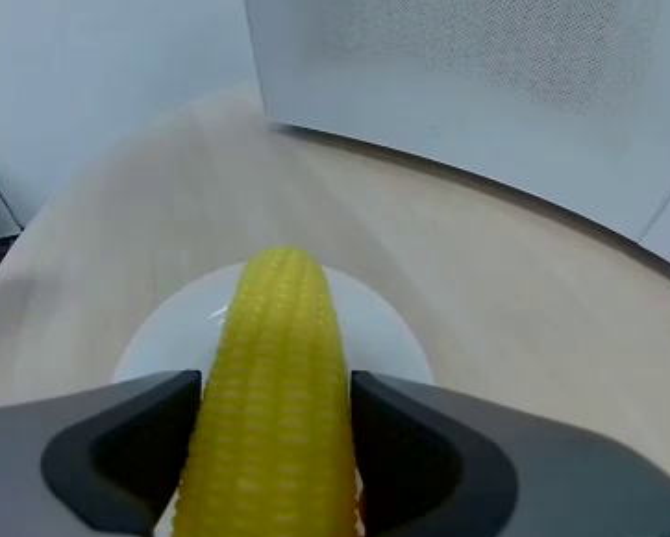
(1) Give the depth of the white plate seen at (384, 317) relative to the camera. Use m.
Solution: The camera is 0.148m from the white plate seen at (384, 317).
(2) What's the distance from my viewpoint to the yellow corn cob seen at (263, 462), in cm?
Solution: Its depth is about 6.5cm.
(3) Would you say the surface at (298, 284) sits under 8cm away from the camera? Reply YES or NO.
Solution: NO
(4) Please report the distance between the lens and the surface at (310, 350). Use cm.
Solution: Roughly 9.0cm from the viewpoint.
